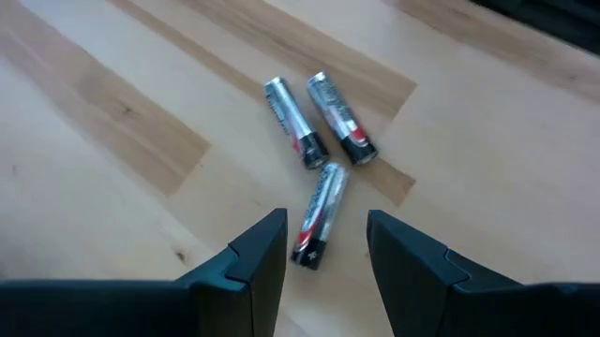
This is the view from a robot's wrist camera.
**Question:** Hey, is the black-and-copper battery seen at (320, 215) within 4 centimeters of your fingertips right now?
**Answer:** yes

